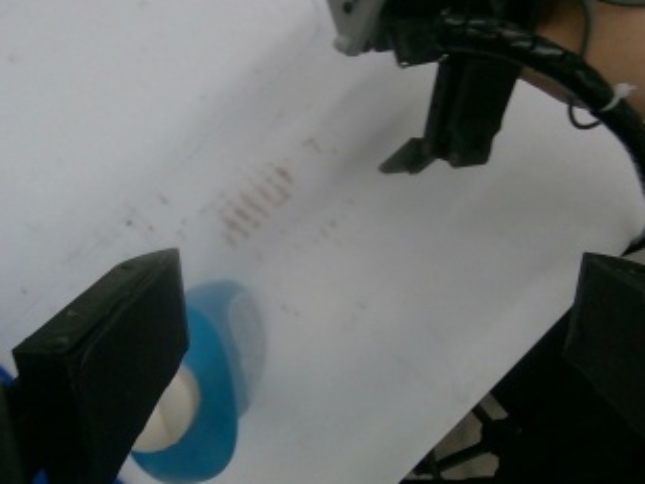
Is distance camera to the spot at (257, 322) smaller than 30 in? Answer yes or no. yes
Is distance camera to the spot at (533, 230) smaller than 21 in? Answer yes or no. yes
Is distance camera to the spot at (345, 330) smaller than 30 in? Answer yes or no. yes
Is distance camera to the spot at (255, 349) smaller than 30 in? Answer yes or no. yes
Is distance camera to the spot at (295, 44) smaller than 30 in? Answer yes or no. yes
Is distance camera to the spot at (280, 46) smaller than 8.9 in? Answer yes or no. no
